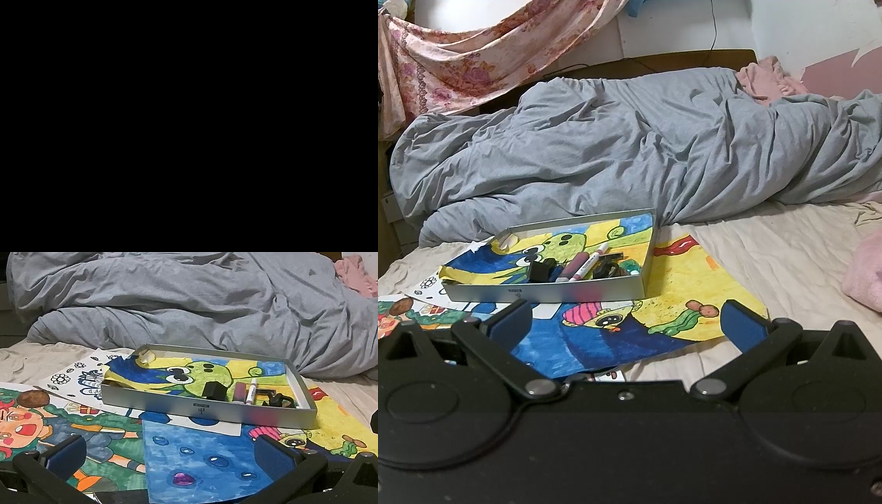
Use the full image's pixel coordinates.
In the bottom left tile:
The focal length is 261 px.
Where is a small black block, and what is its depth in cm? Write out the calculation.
Location: (213, 392)
Opposite edges: (203, 389), (226, 392)
Apparent span = √((226 - 203)² + (392 - 389)²) = 23 px
Actual span ≈ 3.9 cm
Depth = focal length · actual span / apparent span = 261 · 3.9 / 23 = 44.3 cm
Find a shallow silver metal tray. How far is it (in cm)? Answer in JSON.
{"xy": [202, 409], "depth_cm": 38.8}
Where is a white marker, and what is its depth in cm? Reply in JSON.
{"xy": [252, 390], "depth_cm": 45.6}
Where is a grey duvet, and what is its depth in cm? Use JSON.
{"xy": [202, 301], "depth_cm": 64.7}
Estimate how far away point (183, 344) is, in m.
0.631
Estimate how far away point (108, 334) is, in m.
0.691
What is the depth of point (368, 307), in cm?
52.9
